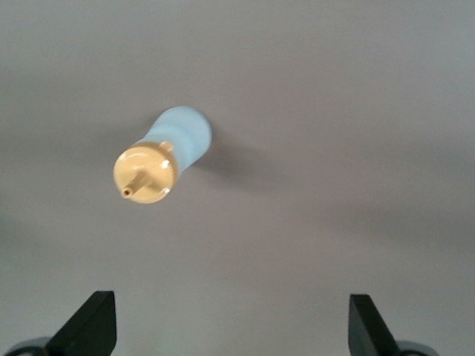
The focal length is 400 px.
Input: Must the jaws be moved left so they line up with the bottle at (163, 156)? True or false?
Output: True
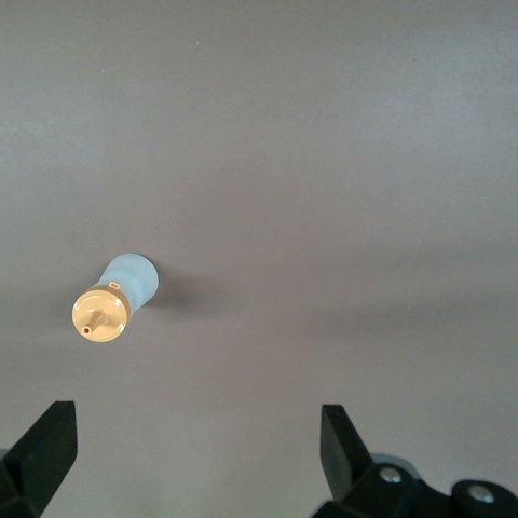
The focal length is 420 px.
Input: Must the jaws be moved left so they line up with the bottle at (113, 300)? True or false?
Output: True
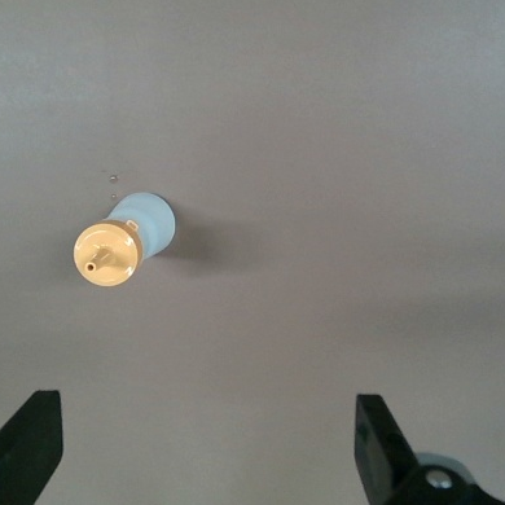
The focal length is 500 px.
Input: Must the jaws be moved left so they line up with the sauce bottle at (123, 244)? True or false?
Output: True
